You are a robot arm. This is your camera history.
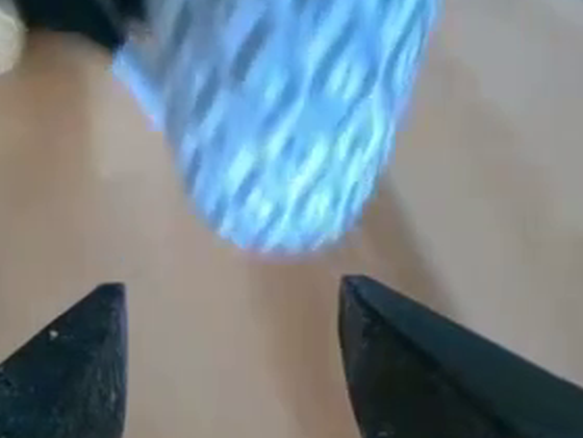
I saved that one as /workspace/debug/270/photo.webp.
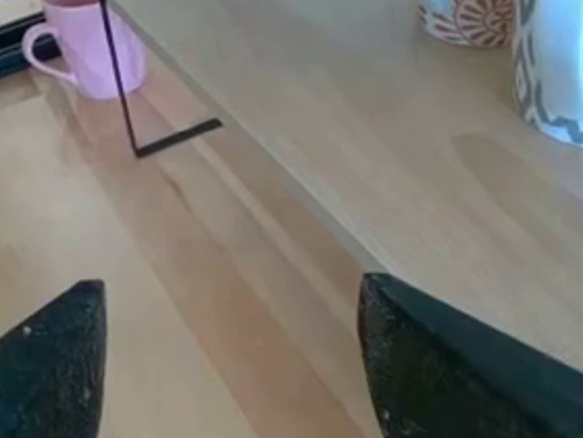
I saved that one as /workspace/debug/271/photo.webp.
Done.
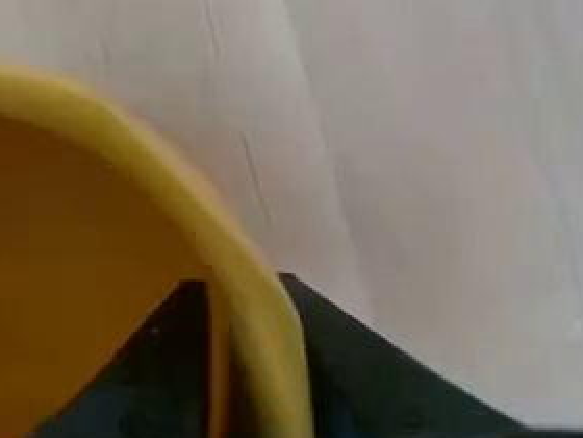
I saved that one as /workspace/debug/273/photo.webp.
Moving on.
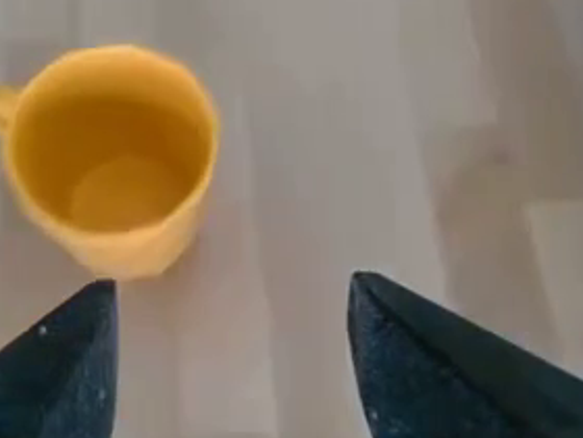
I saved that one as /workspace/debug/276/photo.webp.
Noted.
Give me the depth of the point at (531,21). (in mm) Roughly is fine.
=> Depth: 432 mm.
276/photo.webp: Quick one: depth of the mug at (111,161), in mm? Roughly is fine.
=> Maybe 363 mm.
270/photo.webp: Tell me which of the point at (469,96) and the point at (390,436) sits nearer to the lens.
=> The point at (390,436) is nearer the lens.
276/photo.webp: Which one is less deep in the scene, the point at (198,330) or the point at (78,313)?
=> It's the point at (78,313).
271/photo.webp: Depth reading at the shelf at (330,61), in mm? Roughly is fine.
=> Maybe 359 mm.
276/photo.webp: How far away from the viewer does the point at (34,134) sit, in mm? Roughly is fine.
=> The depth is 284 mm.
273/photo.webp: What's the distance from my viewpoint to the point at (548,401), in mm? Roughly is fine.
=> Around 176 mm.
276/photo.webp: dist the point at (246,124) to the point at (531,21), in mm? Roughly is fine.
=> That's roughly 183 mm.
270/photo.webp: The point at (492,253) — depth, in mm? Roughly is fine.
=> 322 mm.
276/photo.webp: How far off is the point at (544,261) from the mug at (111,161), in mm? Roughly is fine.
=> Roughly 233 mm in a straight line.
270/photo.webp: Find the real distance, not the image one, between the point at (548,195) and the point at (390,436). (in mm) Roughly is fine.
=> Just about 288 mm.
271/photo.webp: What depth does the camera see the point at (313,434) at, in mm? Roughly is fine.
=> Looks like 370 mm.
